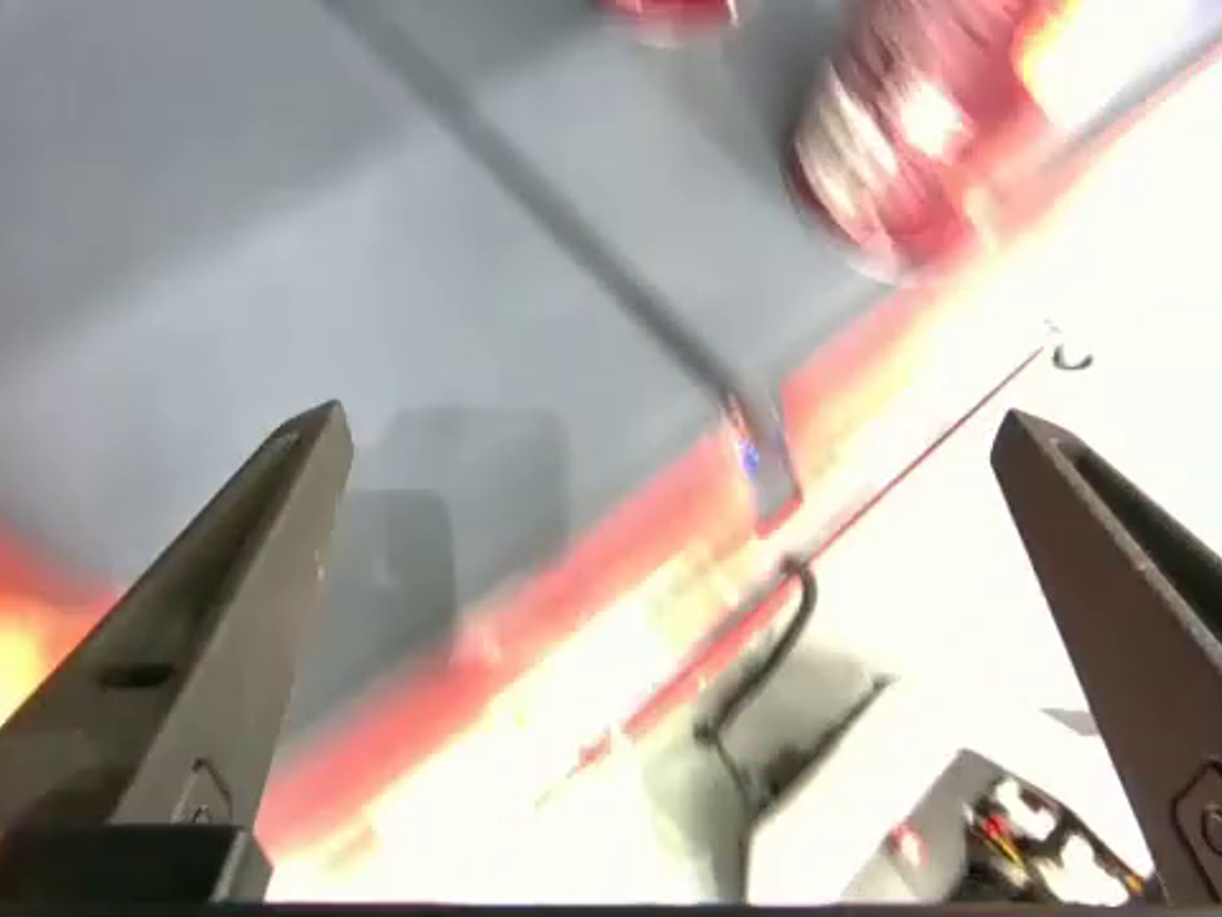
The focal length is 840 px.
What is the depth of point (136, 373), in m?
0.234
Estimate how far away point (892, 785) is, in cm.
89.6
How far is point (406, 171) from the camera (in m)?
0.265
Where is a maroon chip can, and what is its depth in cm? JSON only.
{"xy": [917, 113], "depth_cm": 20.6}
